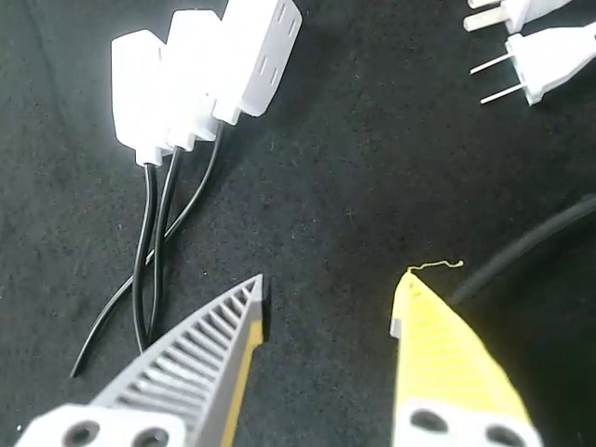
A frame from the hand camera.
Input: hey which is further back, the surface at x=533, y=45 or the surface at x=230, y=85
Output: the surface at x=230, y=85
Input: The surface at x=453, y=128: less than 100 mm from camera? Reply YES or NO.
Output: NO
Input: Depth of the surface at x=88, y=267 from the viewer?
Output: roughly 207 mm
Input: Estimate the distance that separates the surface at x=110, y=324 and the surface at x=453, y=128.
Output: roughly 171 mm
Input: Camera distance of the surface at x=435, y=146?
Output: roughly 166 mm
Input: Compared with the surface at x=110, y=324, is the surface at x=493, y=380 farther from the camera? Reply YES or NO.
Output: NO
